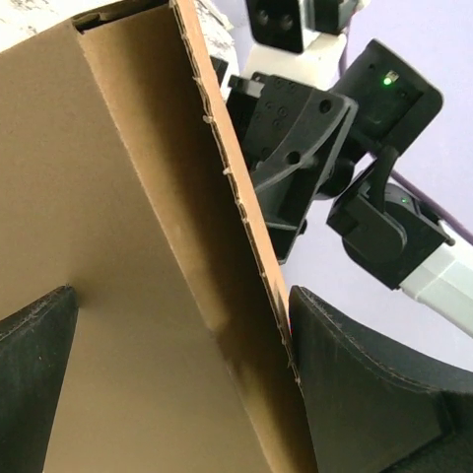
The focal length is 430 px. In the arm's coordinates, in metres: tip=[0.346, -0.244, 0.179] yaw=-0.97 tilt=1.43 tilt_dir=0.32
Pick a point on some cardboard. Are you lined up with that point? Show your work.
Cardboard: at (45, 176)
Going straight down, the gripper lands at: (181, 295)
Gap right in the picture ≈ -0.046 m
Gap up in the picture ≈ 0.029 m
Picture right, in the arm's axes = (cos(yaw), sin(yaw)) = (cos(-0.97), sin(-0.97)) = (0.565, -0.825)
Picture up, in the arm's axes = (-sin(yaw), cos(yaw)) = (0.825, 0.565)
Move = gap right × picture right + gap up × picture up = -0.046 × (0.565, -0.825) + 0.029 × (0.825, 0.565) = (-0.002, 0.054) m
Goal = tip + move = (0.346, -0.244) + (-0.002, 0.054) = (0.344, -0.190) m
Distance to move = √((-0.002)² + 0.054²) = 0.054 m
Lined up (within 0.02 m)? 0.054 ≥ 0.02, so no
